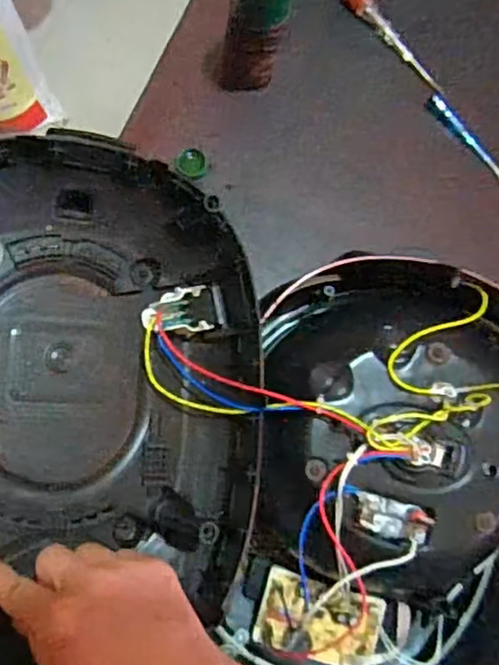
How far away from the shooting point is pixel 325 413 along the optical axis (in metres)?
0.445

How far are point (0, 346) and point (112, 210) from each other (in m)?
0.125

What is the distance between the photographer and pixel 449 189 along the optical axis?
731 millimetres

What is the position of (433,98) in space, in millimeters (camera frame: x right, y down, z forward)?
(197, -255, 731)

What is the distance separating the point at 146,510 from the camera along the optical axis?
0.454 meters

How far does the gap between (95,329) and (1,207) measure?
10.8 cm

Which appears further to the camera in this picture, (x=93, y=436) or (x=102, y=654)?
(x=93, y=436)

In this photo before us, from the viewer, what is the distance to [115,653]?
0.342m

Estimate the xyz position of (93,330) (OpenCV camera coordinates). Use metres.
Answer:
(-0.114, -0.001, 0.457)

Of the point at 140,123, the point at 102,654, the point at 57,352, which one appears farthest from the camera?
the point at 140,123

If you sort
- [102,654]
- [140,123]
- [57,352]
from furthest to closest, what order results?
[140,123], [57,352], [102,654]

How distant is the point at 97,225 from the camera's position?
1.486 ft

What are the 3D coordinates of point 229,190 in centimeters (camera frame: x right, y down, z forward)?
(-2.4, -15.4, 70.3)

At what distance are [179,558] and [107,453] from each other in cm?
8.9

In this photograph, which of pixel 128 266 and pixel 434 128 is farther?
pixel 434 128

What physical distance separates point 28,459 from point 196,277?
17.6cm

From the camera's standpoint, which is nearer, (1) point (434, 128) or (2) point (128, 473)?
(2) point (128, 473)

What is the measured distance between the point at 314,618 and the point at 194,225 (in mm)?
336

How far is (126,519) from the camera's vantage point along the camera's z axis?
0.450 meters

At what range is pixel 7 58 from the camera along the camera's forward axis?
1.219 meters

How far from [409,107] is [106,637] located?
24.62 inches

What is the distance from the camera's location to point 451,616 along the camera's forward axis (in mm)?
529

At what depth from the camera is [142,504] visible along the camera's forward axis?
1.492 feet
